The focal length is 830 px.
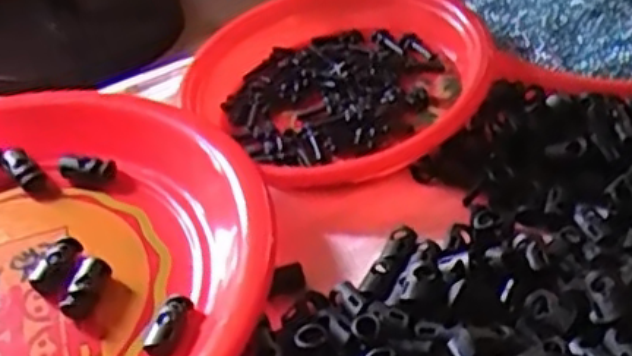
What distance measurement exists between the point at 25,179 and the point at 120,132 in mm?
52

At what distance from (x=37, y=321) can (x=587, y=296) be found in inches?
8.88

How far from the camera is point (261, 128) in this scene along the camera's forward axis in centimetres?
44.7

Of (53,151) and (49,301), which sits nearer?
(49,301)

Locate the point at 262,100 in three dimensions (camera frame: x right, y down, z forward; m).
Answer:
(-0.028, -0.042, 0.456)

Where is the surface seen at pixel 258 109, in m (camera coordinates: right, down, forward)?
(-0.031, -0.037, 0.454)

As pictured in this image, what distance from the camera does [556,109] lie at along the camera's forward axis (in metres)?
0.394

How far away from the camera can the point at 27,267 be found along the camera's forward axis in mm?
384

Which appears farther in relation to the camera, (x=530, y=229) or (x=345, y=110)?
(x=345, y=110)

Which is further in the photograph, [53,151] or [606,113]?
[53,151]

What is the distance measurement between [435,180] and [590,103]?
82 millimetres

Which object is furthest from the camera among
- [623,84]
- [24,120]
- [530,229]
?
[24,120]

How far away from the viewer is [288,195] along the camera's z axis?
39.4 cm

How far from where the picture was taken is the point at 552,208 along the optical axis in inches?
14.39

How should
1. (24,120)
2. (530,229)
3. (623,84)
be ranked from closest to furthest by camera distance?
1. (530,229)
2. (623,84)
3. (24,120)

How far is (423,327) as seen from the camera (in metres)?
0.321

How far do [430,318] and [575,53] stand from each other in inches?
7.29

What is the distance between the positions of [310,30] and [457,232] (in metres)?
0.181

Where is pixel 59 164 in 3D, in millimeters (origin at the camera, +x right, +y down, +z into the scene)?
(-130, -7, 435)

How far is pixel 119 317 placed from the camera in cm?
35.9

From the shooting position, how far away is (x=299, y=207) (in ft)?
1.293

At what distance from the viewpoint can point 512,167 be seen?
378 millimetres

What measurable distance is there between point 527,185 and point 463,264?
0.202 feet
